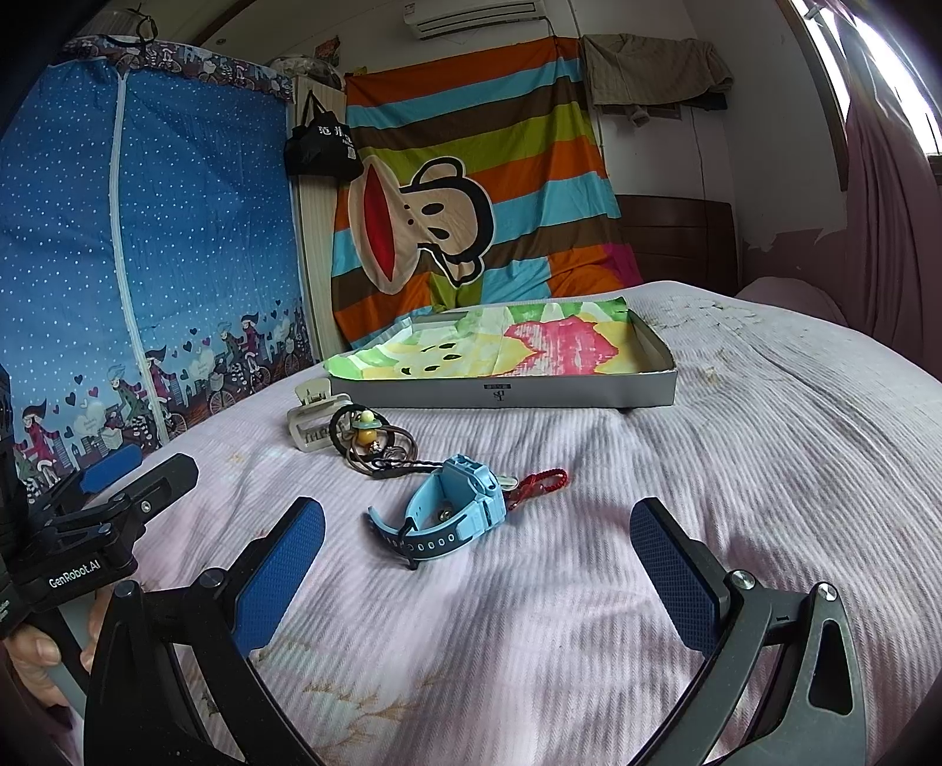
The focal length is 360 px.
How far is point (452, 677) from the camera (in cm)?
11.7
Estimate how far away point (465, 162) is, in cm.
147.8
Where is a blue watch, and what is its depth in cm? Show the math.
Position in the image: (440, 506)
Opposite edges: (387, 544), (496, 477)
Apparent size = √((496 − 387)² + (544 − 477)²) = 128 px
Physical size ≈ 7.4 cm
Depth = focal length × physical size / apparent size = 360 × 7.4 / 128 = 20.8 cm
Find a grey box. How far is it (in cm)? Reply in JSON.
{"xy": [639, 389], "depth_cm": 29.1}
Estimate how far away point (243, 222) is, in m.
0.889
